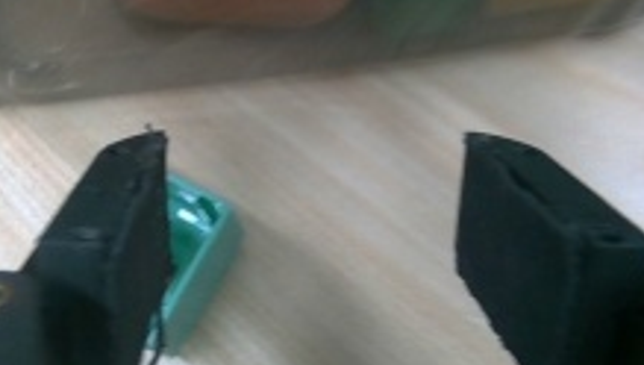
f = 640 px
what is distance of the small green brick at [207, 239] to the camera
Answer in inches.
4.9 inches

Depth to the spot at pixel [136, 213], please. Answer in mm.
78 millimetres

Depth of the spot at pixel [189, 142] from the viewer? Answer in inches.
6.2 inches

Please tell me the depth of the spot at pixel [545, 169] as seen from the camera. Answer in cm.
9.0 centimetres

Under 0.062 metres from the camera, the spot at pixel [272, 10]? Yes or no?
no

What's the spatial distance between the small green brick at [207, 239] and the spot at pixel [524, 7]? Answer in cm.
9.0 centimetres

